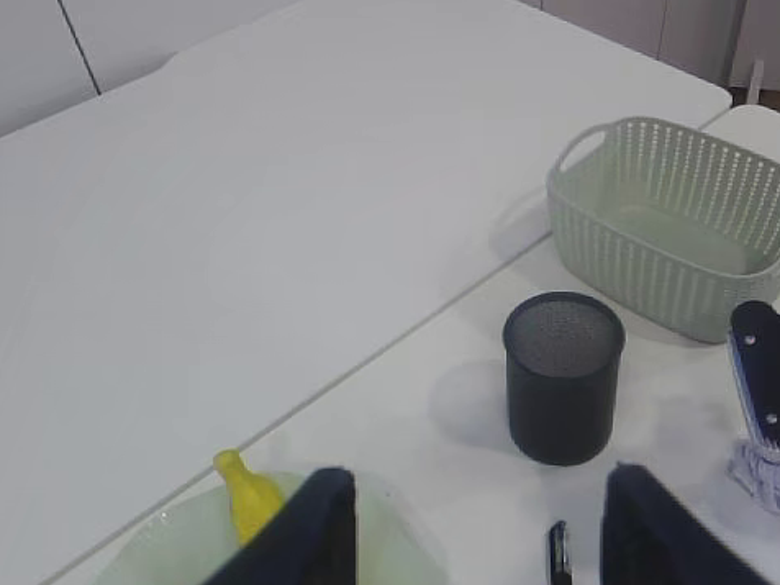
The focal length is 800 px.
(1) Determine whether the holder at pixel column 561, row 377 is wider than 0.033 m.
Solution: Yes.
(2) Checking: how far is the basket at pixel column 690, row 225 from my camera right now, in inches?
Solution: Roughly 29.8 in from the viewpoint.
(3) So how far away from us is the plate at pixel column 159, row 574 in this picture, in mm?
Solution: Looks like 520 mm.
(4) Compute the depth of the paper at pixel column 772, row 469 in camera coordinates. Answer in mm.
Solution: The camera is 546 mm from the paper at pixel column 772, row 469.
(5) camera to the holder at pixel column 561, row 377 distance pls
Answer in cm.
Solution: It's 52.3 cm away.
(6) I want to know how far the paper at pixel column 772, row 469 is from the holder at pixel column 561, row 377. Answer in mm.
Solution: I get 160 mm.
